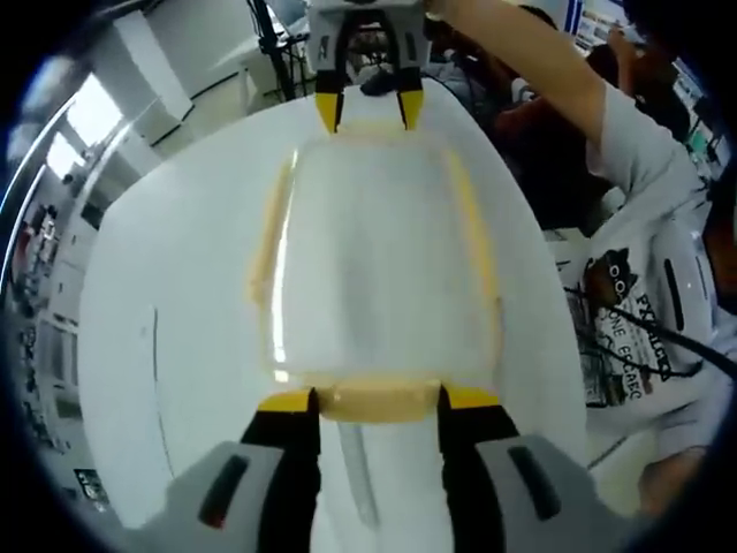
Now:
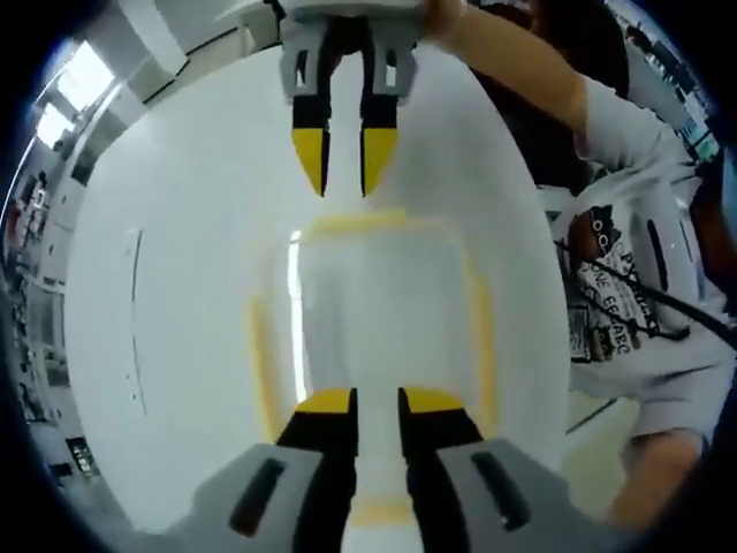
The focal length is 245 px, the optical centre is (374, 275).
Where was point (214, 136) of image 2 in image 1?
[197, 235]
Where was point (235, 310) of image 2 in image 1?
[233, 431]
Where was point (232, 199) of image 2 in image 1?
[217, 321]
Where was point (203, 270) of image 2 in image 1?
[200, 388]
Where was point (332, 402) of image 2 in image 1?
on the gripper
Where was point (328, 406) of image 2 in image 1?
on the gripper
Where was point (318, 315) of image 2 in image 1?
hidden
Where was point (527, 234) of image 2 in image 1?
[523, 358]
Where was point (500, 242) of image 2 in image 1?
[490, 375]
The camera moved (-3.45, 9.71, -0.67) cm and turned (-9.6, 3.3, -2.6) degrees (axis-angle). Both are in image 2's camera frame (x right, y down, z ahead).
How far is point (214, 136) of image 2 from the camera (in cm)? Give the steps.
Match in image 1: (197, 235)
Lens distortion: too large to triangulate
Estimated depth: about 27.9 cm
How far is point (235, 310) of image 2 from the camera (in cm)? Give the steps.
Match in image 1: (233, 431)
Lens distortion: too large to triangulate
Estimated depth: about 22.1 cm
